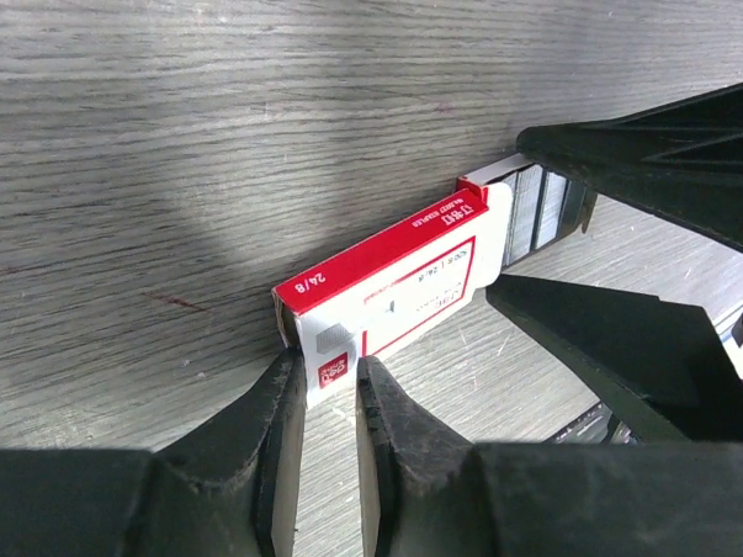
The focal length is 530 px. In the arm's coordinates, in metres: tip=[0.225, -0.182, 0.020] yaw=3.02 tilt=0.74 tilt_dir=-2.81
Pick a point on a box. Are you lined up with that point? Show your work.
Box: pixel (369, 298)
Going straight down, the gripper lands at: (326, 362)
Gap right in the image ~ 0.011 m
Gap up in the image ~ 0.019 m
Image right, in the arm's axes = (cos(yaw), sin(yaw)) = (cos(3.02), sin(3.02)) = (-0.993, 0.121)
Image up, in the arm's axes = (-sin(yaw), cos(yaw)) = (-0.121, -0.993)
Move = gap right * image right + gap up * image up = 0.011 * (-0.993, 0.121) + 0.019 * (-0.121, -0.993) = (-0.013, -0.018) m
New position = tip + move = (0.225, -0.182) + (-0.013, -0.018) = (0.212, -0.200) m
Distance to move = sqrt((-0.013)**2 + (-0.018)**2) = 0.022 m
Lined up (within 0.02 m)? 0.022 >= 0.02, so no
